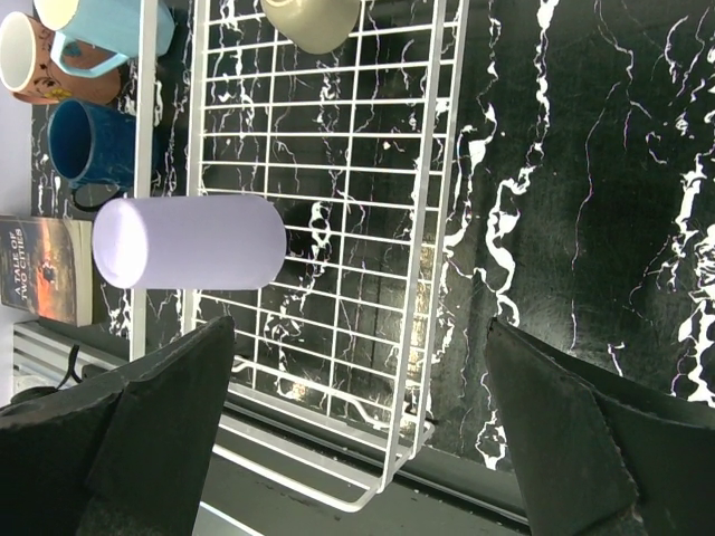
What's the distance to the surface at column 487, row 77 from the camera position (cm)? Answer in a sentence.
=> Looking through the camera, the surface at column 487, row 77 is about 33.9cm away.
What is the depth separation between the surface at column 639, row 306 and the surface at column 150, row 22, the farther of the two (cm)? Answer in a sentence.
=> Compared with the surface at column 639, row 306, the surface at column 150, row 22 is farther from the lens by 6.5cm.
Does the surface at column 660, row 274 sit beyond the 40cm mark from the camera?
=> No.
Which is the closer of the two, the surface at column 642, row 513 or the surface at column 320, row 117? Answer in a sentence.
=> For the surface at column 642, row 513 versus the surface at column 320, row 117, closer to the camera is the surface at column 642, row 513.
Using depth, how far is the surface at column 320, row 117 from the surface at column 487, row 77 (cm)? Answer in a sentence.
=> The 3D distance between the surface at column 320, row 117 and the surface at column 487, row 77 comes to 15.7cm.
